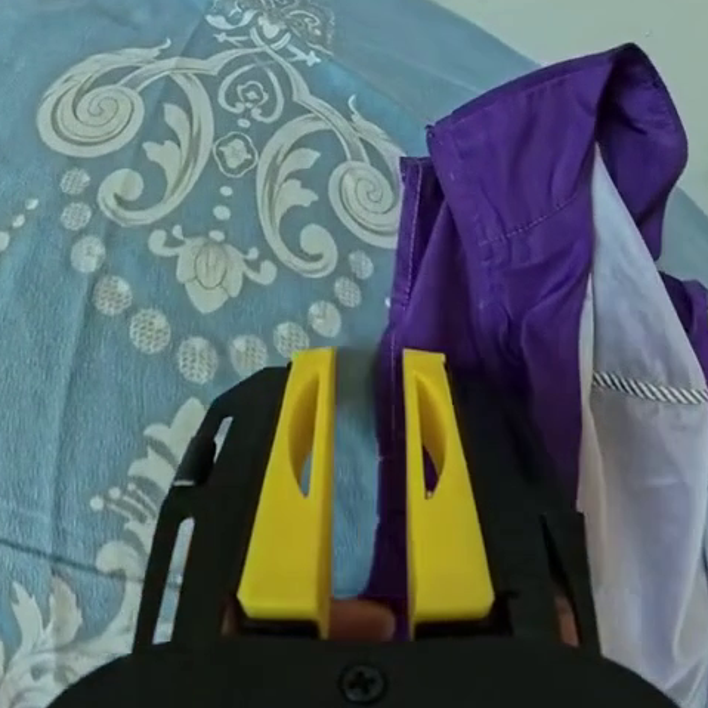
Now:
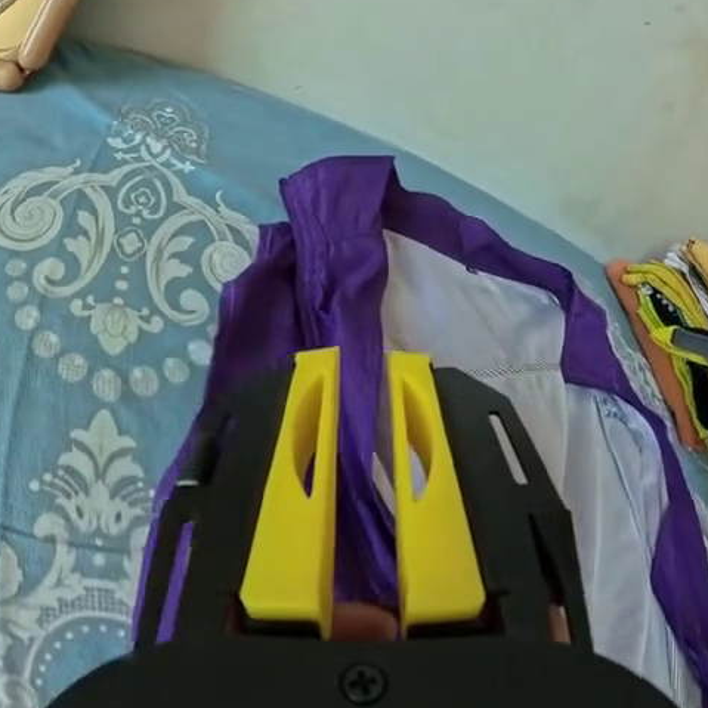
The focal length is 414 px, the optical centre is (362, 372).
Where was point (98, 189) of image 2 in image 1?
[192, 79]
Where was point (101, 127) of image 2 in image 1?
[198, 2]
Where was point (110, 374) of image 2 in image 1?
[201, 344]
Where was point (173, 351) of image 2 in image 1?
[289, 314]
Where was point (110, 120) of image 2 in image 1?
out of view
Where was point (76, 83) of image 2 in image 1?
out of view
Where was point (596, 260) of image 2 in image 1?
out of view
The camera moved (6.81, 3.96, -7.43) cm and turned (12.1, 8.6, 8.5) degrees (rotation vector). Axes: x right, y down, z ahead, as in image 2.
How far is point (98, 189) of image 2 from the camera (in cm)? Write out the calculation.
Match in image 1: (192, 79)
Lens distortion: too large to triangulate
Depth by eye ≈ 32.5 cm
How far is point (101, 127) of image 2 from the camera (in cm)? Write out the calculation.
Match in image 1: (198, 2)
Lens distortion: too large to triangulate
Depth by eye ≈ 36.3 cm
